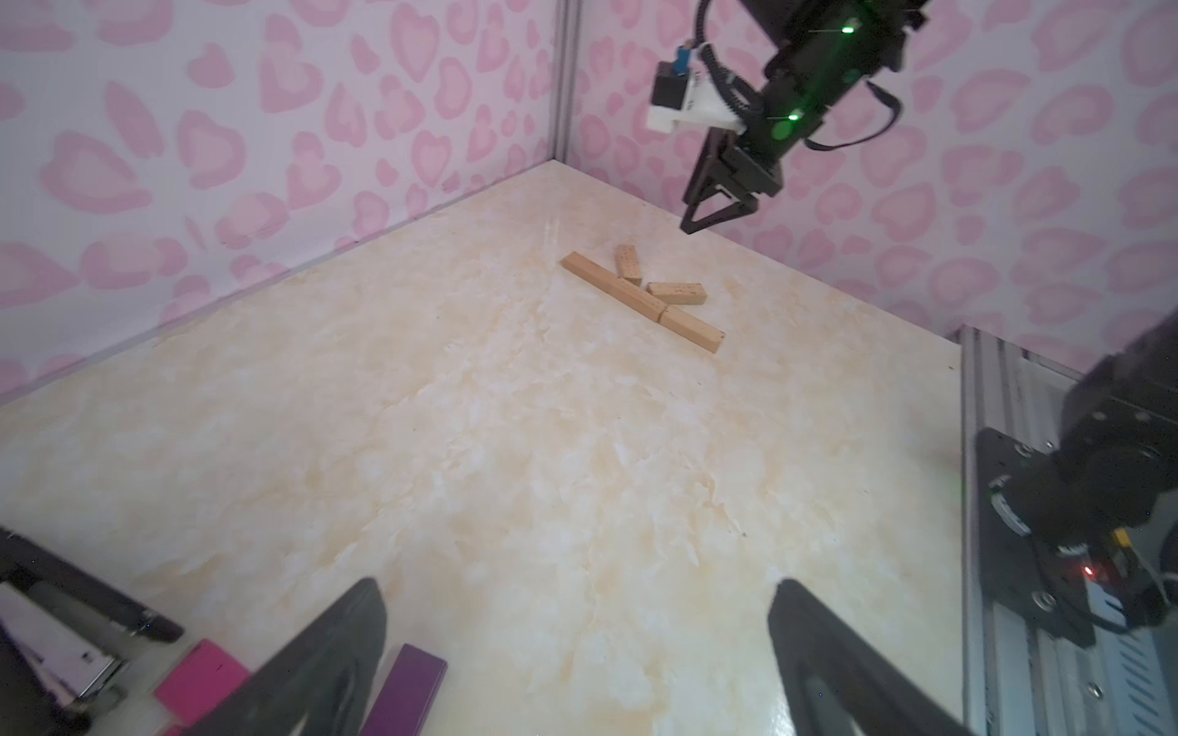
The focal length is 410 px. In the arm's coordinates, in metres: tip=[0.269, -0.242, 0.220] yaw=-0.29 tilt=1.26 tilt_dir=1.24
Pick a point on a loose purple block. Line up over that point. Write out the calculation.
Loose purple block: pixel (407, 690)
Where the gripper would land: (532, 726)
Gap right in the image ≈ -0.075 m
Gap up in the image ≈ 0.013 m
Image right, in the arm's axes = (cos(yaw), sin(yaw)) = (cos(-0.29), sin(-0.29)) = (0.958, -0.286)
Image up, in the arm's axes = (-sin(yaw), cos(yaw)) = (0.286, 0.958)
Move = gap right * image right + gap up * image up = -0.075 * (0.958, -0.286) + 0.013 * (0.286, 0.958) = (-0.068, 0.034) m
Goal = tip + move = (0.269, -0.242) + (-0.068, 0.034) = (0.201, -0.208) m
Distance to move = sqrt((-0.068)^2 + 0.034^2) = 0.076 m
Lined up before moving (within 0.02 m)? 0.076 >= 0.02, so no
